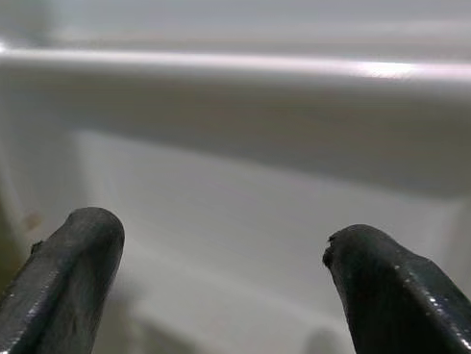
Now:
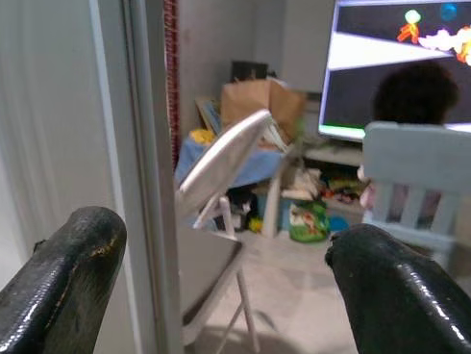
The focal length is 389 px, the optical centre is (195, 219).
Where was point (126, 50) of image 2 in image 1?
out of view
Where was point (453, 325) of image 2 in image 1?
on the gripper
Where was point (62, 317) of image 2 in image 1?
on the gripper
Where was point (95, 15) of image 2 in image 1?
out of view
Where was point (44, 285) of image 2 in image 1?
on the gripper
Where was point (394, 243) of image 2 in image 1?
on the gripper
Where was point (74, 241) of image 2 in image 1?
on the gripper
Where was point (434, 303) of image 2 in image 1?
on the gripper
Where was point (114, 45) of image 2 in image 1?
out of view
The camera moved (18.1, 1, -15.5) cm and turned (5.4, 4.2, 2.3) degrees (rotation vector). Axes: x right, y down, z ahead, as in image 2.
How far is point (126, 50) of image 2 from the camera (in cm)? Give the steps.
Match in image 1: out of view, so can't triangulate
Depth by eye: about 27.0 cm
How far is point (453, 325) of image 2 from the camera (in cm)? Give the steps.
Match in image 1: it moves with the camera, so can't triangulate
Depth by eye: about 6.2 cm
